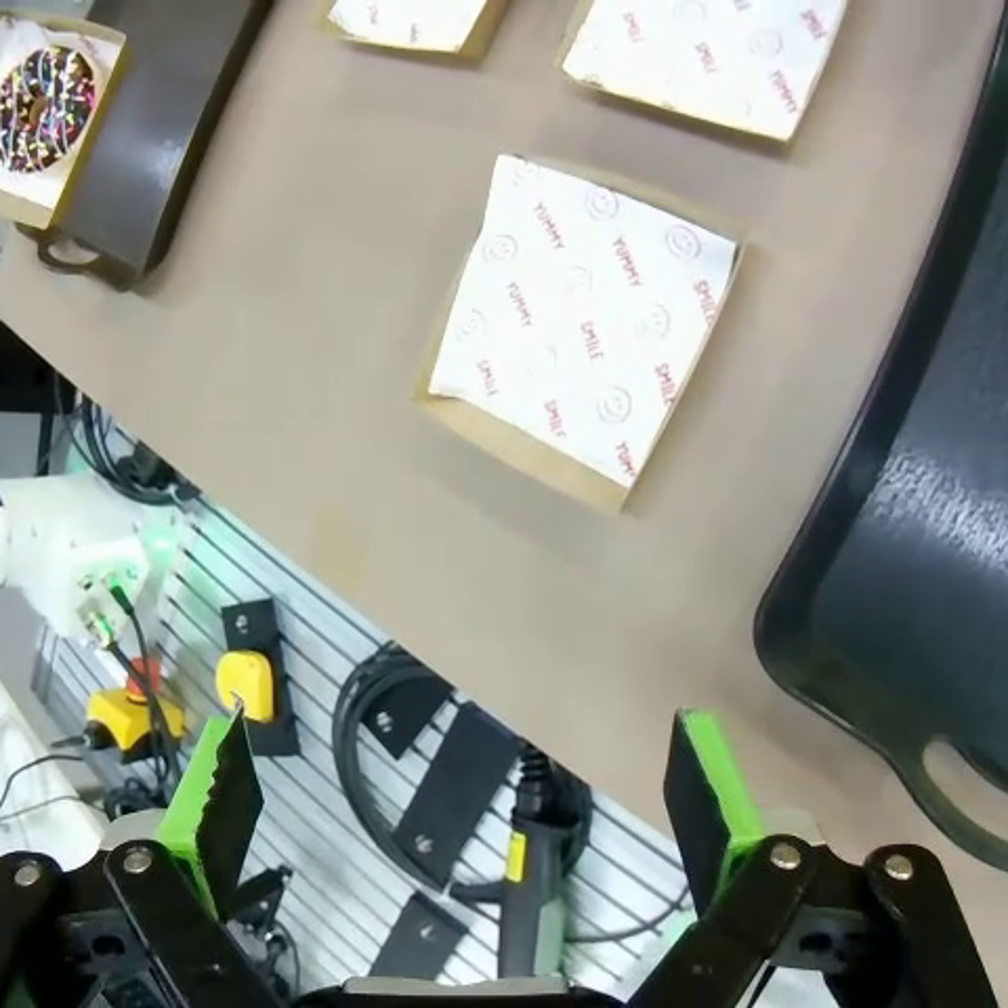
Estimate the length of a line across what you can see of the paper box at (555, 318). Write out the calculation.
Real span ≈ 12.4 cm
Opposite edges: (463, 276), (687, 378)
Apparent span = √((687 − 463)² + (378 − 276)²) = 246 px
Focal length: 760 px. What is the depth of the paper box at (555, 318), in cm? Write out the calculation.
Depth = focal length × real span / apparent span = 760 × 12.4 / 246 = 38.3 cm
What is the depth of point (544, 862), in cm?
51.5
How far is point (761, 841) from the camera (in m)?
0.093
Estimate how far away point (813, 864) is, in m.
0.087
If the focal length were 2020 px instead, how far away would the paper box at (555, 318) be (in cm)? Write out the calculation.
Depth = focal length × real span / apparent span = 2020 × 12.4 / 246 = 101.8 cm
